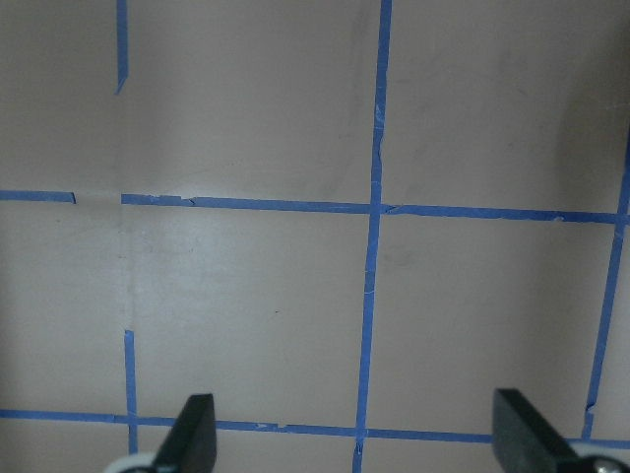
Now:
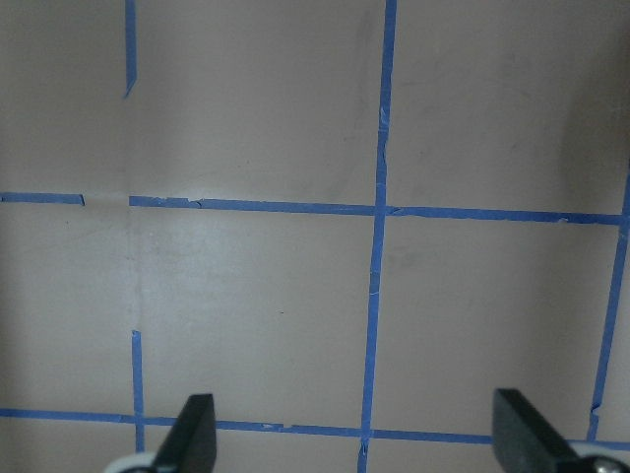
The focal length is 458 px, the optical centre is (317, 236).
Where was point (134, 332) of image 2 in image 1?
[127, 332]
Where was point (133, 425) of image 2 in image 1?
[126, 425]
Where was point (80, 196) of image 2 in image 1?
[71, 194]
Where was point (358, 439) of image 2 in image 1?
[353, 438]
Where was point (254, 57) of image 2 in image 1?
[248, 54]
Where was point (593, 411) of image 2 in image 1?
[588, 410]
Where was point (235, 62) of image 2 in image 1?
[229, 59]
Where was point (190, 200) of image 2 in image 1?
[183, 198]
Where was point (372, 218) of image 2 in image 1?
[367, 216]
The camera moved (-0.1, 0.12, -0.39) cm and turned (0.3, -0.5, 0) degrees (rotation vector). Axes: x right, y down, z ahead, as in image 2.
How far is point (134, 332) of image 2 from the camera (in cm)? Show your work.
Same point in image 1: (127, 332)
Lens distortion: small
Without the rotation = (127, 332) rotated by (-0.3, 0.5, 0) degrees = (131, 334)
Parallax in x = 131 − 134 = -3 px, too small to triangulate
Depth ≈ 48.4 cm
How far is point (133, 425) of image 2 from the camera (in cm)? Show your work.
Same point in image 1: (126, 425)
Lens distortion: small
Without the rotation = (126, 425) rotated by (-0.3, 0.5, 0) degrees = (130, 427)
Parallax in x = 130 − 133 = -3 px, too small to triangulate
Depth ≈ 50.3 cm
